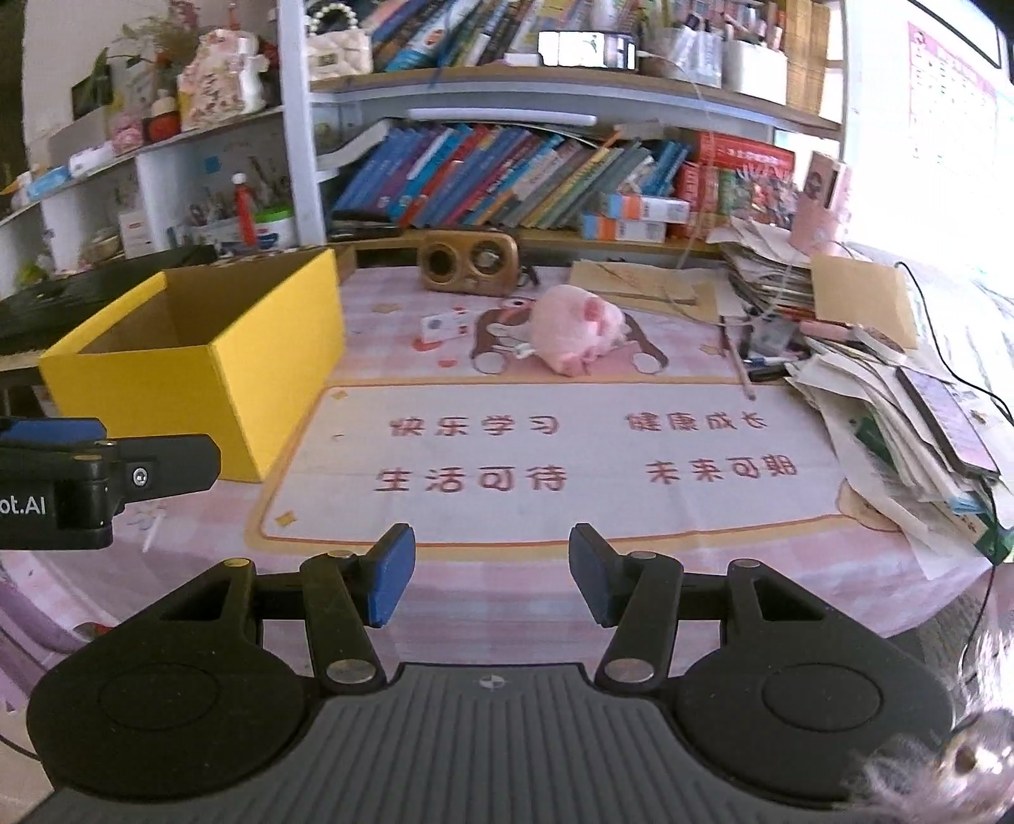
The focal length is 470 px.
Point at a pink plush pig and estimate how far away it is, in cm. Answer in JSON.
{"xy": [571, 327], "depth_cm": 42.5}
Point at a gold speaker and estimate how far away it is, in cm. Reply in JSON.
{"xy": [466, 262], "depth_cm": 60.0}
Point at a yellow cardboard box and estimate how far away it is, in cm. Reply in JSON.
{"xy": [230, 350], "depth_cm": 28.0}
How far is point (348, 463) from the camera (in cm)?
35.3
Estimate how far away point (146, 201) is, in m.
0.722
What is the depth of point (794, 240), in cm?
58.7
